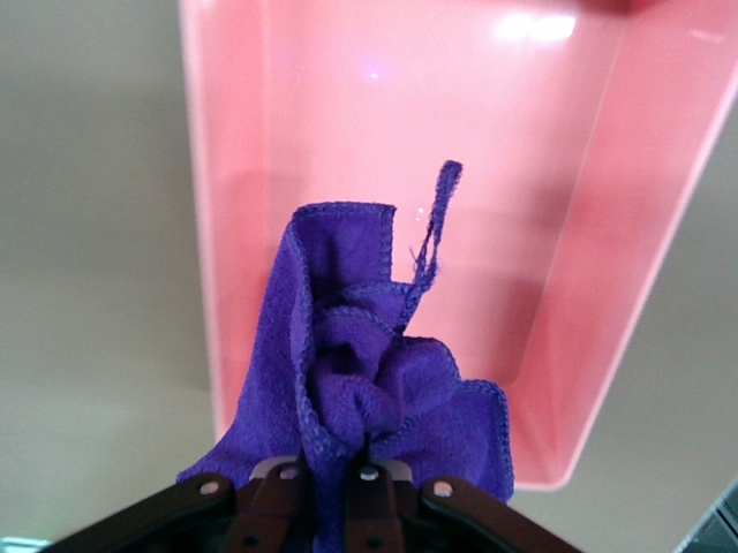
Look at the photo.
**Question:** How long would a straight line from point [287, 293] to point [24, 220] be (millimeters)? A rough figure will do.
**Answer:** 292 millimeters

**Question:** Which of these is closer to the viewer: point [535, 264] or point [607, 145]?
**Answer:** point [607, 145]

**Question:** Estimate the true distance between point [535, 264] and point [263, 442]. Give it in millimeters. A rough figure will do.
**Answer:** 259 millimeters

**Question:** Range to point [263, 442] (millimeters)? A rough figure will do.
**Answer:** 180 millimeters

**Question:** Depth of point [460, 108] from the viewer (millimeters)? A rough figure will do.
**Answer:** 302 millimeters

